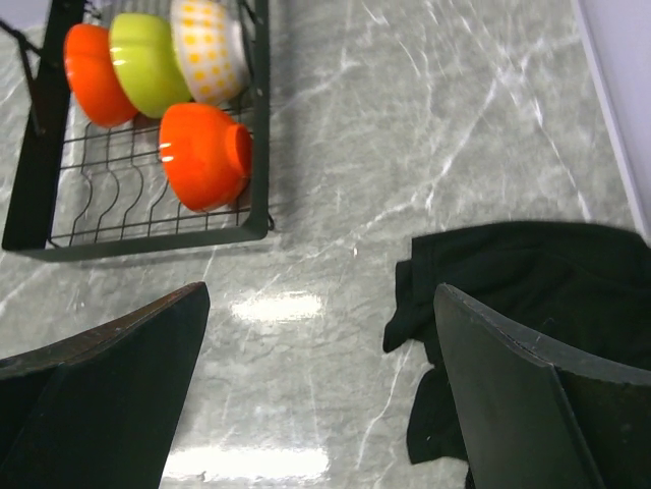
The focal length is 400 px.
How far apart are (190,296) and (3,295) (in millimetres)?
523

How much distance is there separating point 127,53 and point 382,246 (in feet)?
1.073

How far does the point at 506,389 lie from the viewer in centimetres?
8.9

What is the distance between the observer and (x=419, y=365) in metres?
0.372

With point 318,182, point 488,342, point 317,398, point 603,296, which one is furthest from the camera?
point 318,182

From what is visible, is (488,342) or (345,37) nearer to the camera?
(488,342)

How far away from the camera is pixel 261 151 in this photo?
1.367 ft

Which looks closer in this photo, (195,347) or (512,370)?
(512,370)

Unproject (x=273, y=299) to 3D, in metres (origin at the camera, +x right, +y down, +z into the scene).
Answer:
(-0.063, 0.059, 0.420)

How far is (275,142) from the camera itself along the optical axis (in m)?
0.469

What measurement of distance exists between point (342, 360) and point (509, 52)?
0.374m

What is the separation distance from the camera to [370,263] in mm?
407

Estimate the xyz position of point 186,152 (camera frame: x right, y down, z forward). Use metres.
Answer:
(-0.133, -0.082, 0.362)

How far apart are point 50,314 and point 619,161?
2.117 feet

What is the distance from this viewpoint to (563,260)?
1.131 feet

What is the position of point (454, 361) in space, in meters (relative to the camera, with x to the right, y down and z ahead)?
(0.038, 0.038, 0.127)

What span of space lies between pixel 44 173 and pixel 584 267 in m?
0.586

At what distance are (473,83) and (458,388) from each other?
398mm

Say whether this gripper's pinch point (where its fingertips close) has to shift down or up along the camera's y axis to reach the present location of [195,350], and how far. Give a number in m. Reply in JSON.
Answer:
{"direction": "down", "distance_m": 0.019}

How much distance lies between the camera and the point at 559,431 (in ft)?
0.223

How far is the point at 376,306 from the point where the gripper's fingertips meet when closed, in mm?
254

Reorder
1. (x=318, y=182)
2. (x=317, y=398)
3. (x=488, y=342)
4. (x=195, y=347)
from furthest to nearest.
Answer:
(x=318, y=182) → (x=317, y=398) → (x=195, y=347) → (x=488, y=342)

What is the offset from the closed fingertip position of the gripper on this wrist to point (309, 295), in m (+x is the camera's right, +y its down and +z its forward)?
(-0.019, 0.037, 0.263)

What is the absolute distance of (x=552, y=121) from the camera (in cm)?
40.4

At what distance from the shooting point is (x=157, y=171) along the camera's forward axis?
0.494 meters

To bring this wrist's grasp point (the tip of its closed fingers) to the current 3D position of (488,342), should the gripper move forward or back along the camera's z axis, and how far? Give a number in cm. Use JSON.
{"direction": "back", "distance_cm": 5.0}

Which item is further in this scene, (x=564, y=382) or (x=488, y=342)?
(x=488, y=342)
